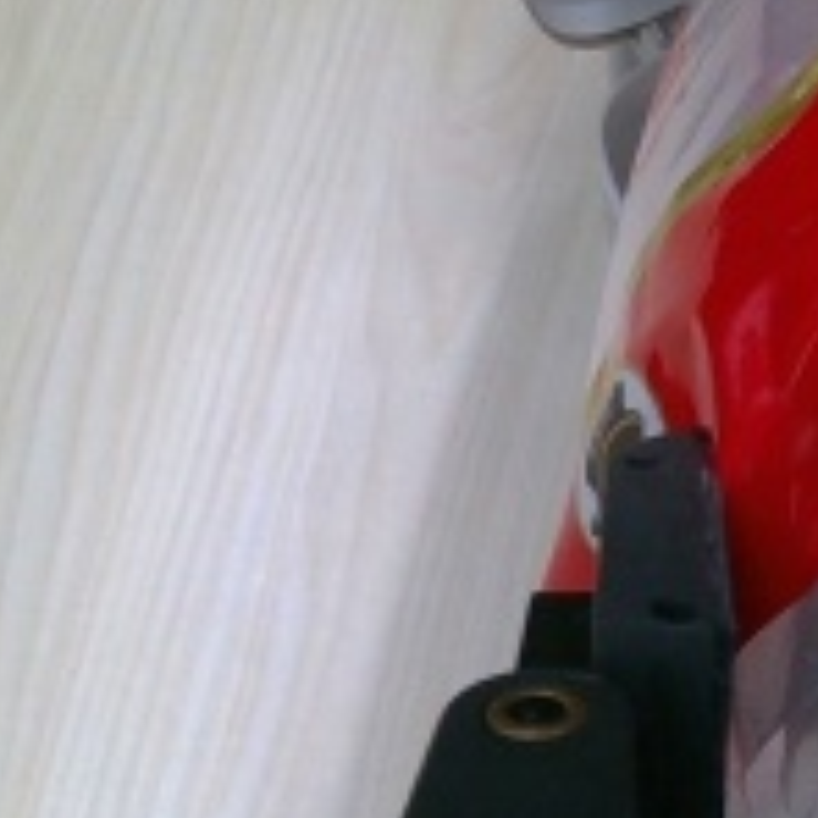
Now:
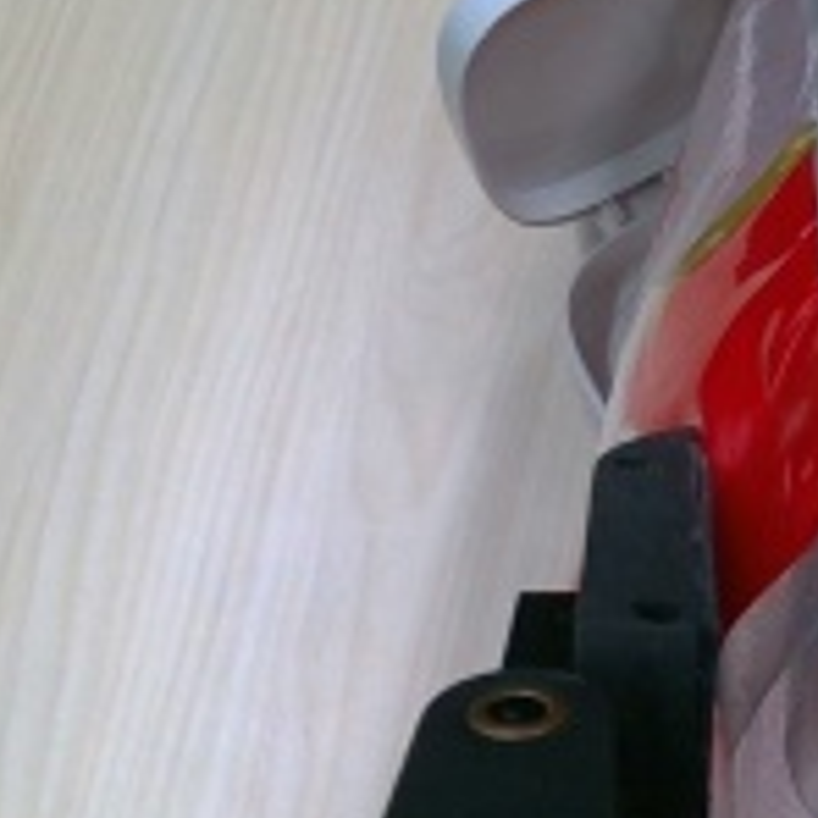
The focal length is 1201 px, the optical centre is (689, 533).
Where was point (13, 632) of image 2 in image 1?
[16, 469]
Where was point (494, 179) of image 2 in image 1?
out of view
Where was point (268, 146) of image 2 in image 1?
out of view
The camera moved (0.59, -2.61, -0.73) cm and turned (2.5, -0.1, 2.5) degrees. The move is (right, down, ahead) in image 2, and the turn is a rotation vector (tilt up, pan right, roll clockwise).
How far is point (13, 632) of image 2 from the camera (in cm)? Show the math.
In image 1: (16, 469)
Lens distortion: small
Corrected for the turn = (16, 469) rotated by (-2.5, 0.1, -2.5) degrees = (18, 551)
Disparity in y = 551 - 632 = -81 px
Pixels from centre = 551 - 533 = 18 px
Depth = (focal length · move down - pixels from centre · move ahead) / disparity = (1201 · (-2.61) - 18 · (-0.73)) / (-81) = (-3134.61 - (-13.14)) / (-81) = -3121.47 / (-81) = 38.5 cm
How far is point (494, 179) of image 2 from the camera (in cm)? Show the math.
In image 1: out of view, so can't triangulate
Depth by eye ≈ 27.3 cm
